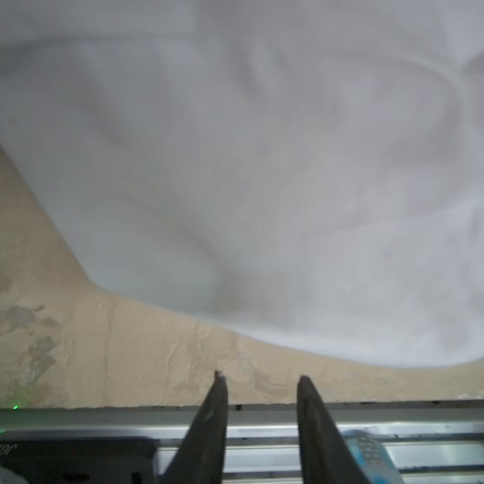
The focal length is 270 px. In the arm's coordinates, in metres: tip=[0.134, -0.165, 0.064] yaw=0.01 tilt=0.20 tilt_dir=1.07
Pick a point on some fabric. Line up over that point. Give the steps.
Fabric: pixel (281, 167)
Spot straight below the gripper: (251, 308)
Gap right in the image ≈ 0.015 m
Gap up in the image ≈ 0.068 m
Image right, in the arm's axes = (cos(yaw), sin(yaw)) = (cos(0.01), sin(0.01)) = (1.000, 0.010)
Image up, in the arm's axes = (-sin(yaw), cos(yaw)) = (-0.010, 1.000)
Move = gap right × image right + gap up × image up = 0.015 × (1.000, 0.010) + 0.068 × (-0.010, 1.000) = (0.014, 0.068) m
New position = tip + move = (0.134, -0.165) + (0.014, 0.068) = (0.148, -0.097) m
Length of the move = √(0.014² + 0.068²) = 0.069 m
Already lined up (within 0.02 m)? 0.069 ≥ 0.02, so no
